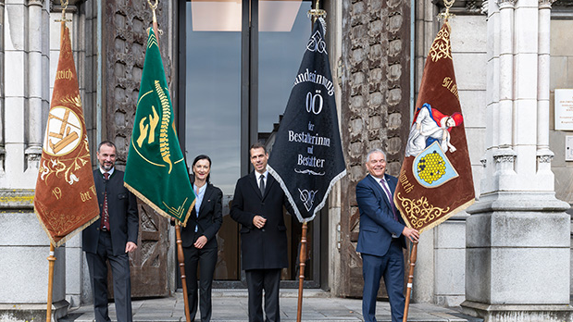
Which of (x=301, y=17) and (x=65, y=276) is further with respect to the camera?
(x=301, y=17)

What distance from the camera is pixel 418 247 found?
1005cm

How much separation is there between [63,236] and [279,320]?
2.45 metres

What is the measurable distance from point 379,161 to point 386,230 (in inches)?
30.2

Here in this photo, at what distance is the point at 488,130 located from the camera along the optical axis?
27.8 feet

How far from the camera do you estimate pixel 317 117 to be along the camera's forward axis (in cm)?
747

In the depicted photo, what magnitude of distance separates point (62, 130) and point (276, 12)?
18.4 feet

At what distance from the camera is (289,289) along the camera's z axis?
440 inches

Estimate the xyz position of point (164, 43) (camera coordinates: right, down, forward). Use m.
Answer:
(-1.89, -1.81, 10.67)

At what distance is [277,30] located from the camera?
11969mm

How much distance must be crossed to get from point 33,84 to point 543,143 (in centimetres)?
596

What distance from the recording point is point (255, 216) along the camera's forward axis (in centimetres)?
731

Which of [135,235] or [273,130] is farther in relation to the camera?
[273,130]

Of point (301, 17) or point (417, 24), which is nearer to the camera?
point (417, 24)

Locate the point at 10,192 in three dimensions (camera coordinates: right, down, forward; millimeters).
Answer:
(-3106, 359, 7717)

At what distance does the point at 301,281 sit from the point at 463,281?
3.76 metres

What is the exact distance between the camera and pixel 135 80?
33.5 ft

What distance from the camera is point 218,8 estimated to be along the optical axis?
11876mm

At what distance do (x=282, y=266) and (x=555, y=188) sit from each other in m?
5.12

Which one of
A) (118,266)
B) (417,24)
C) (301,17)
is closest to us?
(118,266)

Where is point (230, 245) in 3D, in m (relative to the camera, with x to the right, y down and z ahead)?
(-0.91, 1.39, 11.32)

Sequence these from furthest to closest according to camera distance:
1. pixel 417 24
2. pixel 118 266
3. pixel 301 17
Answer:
pixel 301 17
pixel 417 24
pixel 118 266

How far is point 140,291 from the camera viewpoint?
32.5ft
